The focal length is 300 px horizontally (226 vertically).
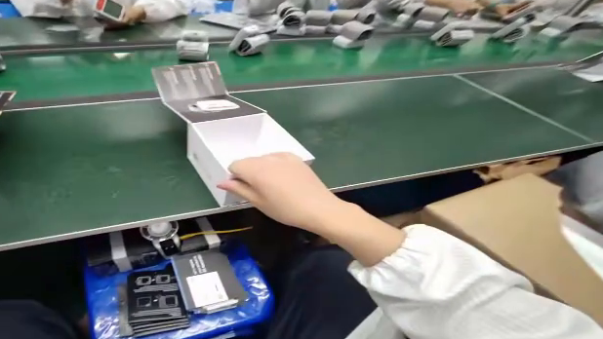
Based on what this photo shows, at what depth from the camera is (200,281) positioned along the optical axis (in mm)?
420

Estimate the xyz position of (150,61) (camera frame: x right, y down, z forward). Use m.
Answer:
(-0.602, -0.588, 1.155)

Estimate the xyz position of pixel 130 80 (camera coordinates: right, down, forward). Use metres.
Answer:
(-0.571, -0.407, 0.939)

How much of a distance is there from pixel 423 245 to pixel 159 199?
288 millimetres

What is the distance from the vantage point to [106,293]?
16.01 inches

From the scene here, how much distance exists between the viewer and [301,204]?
1.014ft

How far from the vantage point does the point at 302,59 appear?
4.479 ft

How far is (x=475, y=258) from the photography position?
0.292 metres

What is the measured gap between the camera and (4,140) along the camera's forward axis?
14.64 inches

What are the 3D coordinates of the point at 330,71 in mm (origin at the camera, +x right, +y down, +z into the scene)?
(94, -509, 1316)

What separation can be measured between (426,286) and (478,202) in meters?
0.242

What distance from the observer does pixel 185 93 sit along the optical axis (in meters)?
0.485

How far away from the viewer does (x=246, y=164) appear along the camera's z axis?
332mm

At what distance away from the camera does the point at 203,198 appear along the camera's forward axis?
0.385m
